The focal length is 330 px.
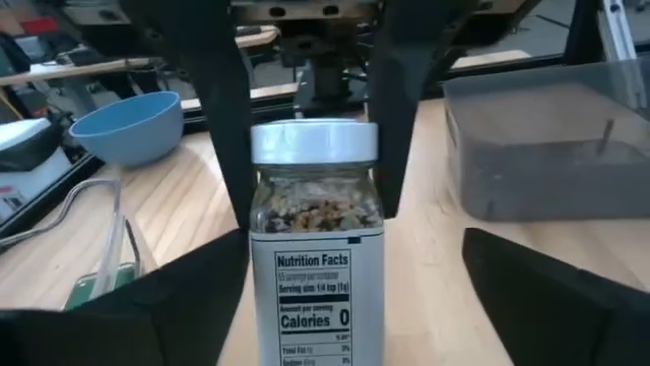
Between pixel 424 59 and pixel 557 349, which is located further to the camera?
pixel 424 59

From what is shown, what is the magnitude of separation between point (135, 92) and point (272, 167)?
9.040 ft

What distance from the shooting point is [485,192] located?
261mm

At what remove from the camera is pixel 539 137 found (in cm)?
35.5

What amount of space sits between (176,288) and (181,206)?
0.335 m

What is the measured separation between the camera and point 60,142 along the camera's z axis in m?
1.611

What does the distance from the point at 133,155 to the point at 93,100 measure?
2.276 meters

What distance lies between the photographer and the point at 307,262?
0.309ft

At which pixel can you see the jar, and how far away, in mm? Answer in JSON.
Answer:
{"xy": [315, 254], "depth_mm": 94}

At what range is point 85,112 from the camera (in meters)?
2.177

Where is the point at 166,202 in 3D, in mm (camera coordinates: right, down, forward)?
(-189, 20, 383)

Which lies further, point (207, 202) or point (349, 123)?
point (207, 202)

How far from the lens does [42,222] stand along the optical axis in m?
0.392

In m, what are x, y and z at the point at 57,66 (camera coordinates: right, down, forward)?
(-1.471, -0.648, 1.769)

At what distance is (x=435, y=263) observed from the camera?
25.1cm

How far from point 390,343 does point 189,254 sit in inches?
6.53

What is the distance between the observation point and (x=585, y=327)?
0.205 ft

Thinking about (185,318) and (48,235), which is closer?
(185,318)
